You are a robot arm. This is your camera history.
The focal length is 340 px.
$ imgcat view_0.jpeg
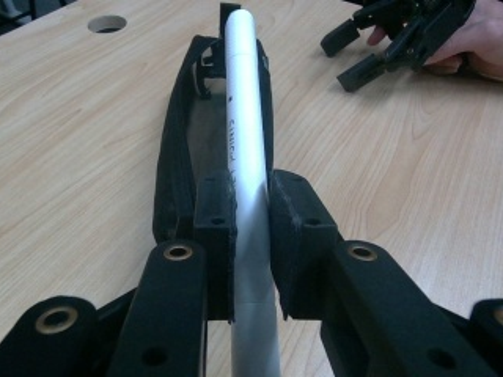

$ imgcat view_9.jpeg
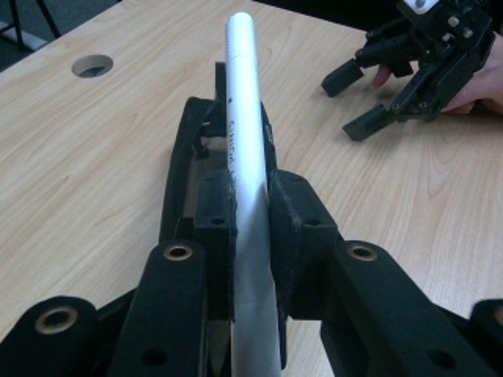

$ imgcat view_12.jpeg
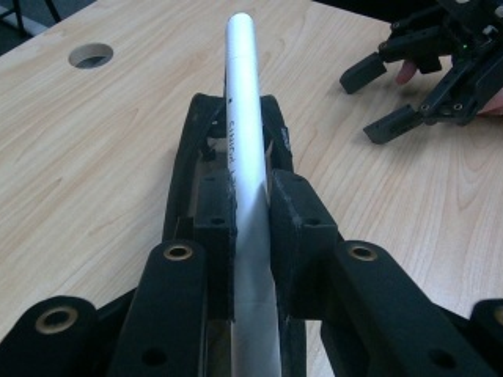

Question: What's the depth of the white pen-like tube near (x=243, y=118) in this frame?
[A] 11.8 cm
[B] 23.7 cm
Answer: A

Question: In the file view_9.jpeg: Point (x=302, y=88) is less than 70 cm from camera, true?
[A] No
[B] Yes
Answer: B

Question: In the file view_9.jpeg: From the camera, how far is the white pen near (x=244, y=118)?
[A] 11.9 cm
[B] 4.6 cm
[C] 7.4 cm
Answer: A

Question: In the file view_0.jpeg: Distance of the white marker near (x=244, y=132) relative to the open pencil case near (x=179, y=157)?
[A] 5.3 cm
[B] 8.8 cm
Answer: B

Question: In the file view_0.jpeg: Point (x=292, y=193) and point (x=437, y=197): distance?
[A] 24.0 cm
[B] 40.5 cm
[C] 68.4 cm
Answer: A

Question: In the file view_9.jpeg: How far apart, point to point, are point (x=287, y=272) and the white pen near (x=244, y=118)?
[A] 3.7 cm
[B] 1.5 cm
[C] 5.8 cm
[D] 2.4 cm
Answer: C

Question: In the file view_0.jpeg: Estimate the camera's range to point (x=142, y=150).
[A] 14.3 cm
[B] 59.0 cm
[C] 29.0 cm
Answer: C

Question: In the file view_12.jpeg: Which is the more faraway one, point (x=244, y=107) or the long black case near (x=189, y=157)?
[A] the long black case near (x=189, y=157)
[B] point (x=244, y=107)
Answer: A

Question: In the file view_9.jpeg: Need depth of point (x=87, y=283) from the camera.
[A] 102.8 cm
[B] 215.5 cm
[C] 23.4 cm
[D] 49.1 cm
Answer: C

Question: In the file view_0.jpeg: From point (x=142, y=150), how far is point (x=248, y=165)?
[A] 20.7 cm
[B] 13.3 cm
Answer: A

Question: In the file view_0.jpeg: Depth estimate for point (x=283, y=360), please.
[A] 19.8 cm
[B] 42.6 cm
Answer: A

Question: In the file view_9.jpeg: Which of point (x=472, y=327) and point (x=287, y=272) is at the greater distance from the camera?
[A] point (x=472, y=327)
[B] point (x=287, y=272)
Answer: B

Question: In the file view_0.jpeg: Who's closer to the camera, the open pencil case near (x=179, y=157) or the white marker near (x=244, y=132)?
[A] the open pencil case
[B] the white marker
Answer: B

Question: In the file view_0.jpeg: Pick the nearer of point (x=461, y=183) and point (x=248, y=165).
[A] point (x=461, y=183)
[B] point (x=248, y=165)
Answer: B

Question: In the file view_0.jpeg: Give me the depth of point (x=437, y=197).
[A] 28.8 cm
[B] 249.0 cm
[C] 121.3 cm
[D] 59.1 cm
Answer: A

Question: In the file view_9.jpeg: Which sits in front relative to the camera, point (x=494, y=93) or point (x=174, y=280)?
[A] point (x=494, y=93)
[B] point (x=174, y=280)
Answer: B

